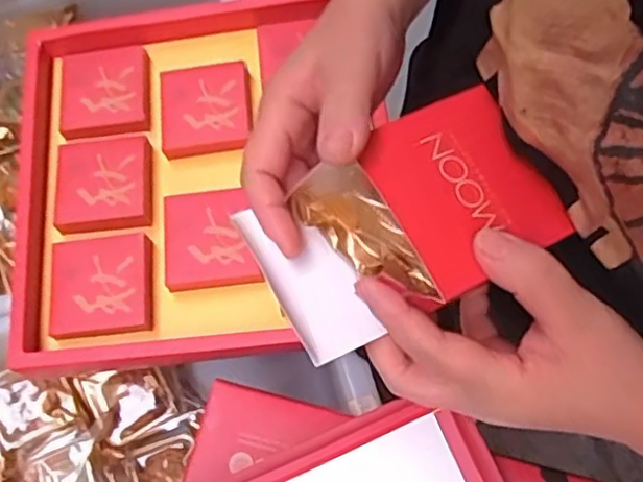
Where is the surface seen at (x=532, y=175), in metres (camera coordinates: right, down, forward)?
(0.096, -0.030, 0.306)

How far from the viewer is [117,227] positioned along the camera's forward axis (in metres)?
0.625

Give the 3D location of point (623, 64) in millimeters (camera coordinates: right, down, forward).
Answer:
(108, -63, 240)

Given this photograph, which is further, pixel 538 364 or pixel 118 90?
pixel 118 90

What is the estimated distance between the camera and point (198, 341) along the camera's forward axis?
1.844 ft

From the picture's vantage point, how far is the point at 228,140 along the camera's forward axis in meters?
0.647

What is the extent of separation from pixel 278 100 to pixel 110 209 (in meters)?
0.350

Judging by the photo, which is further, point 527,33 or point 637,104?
point 527,33

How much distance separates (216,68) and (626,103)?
0.479m

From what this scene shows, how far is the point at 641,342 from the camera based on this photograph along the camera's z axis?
0.930 feet

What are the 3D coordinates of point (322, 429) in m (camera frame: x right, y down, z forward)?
(0.000, 0.147, 0.526)

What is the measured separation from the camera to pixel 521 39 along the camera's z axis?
0.272 metres

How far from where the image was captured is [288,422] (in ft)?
1.737

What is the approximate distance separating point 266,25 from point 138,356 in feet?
1.119

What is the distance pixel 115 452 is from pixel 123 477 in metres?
0.026

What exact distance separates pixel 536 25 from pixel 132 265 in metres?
0.428

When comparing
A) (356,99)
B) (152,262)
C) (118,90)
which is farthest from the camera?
(118,90)

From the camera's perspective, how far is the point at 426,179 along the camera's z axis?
0.303 m

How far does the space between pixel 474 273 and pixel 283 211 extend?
9.1 centimetres

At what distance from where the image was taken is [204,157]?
0.648 meters

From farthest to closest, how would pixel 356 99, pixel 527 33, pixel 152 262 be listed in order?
pixel 152 262 → pixel 356 99 → pixel 527 33

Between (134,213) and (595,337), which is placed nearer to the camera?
(595,337)

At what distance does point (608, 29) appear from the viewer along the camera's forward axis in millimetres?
239
